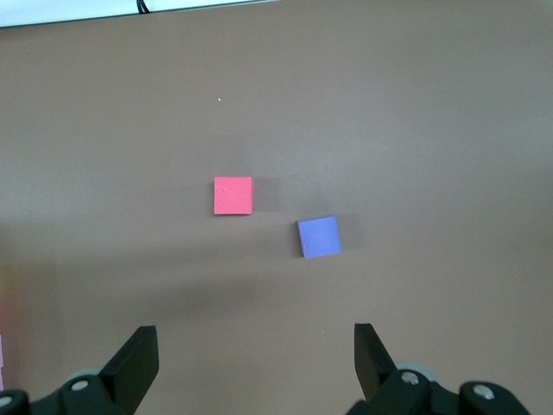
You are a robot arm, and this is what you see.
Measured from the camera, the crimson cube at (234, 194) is 53 cm away.
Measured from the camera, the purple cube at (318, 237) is 54 cm away.
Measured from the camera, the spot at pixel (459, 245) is 60 cm away.
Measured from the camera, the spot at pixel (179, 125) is 59 cm away.
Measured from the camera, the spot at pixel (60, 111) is 59 cm away.
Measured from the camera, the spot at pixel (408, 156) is 59 cm away.
